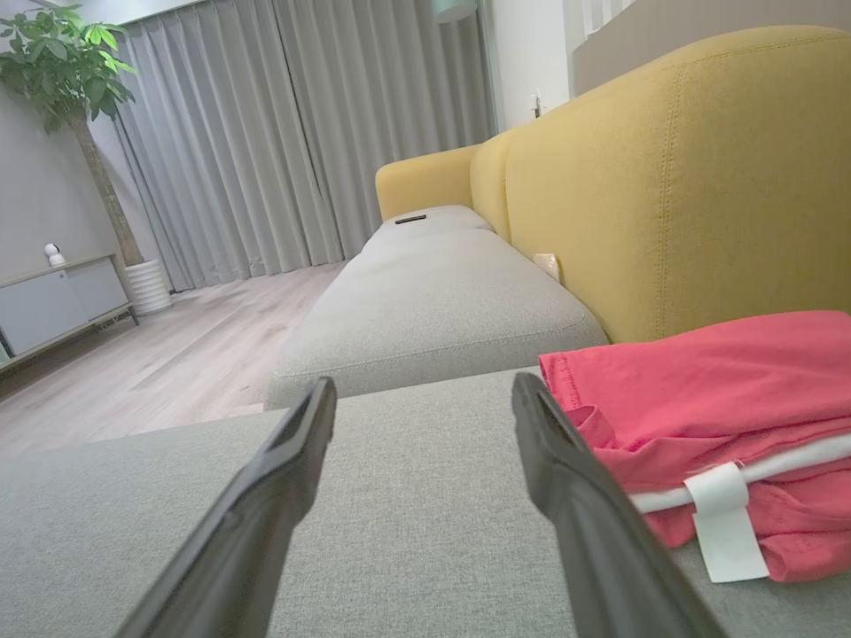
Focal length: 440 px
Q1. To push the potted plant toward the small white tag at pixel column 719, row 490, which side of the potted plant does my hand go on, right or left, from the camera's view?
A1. left

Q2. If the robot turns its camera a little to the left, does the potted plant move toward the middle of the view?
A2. yes

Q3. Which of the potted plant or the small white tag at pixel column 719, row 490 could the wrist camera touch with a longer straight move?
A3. the potted plant

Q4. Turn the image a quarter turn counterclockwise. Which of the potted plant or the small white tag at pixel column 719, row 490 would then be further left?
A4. the potted plant

